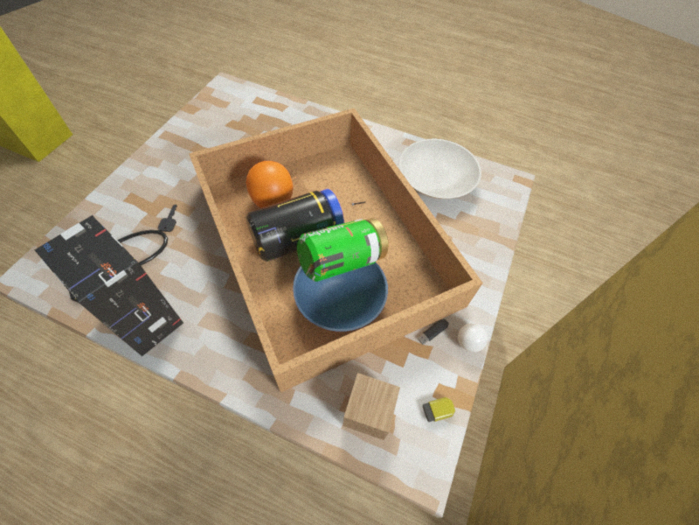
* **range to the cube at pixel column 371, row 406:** 18.8 in
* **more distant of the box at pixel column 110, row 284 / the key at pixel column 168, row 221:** The key
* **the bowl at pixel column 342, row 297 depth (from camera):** 23.8 in
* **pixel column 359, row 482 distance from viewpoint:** 48.8 in
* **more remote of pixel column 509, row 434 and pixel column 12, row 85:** Pixel column 12, row 85
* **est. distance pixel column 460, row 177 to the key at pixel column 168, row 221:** 20.5 in
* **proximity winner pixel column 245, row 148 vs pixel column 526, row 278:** Pixel column 245, row 148
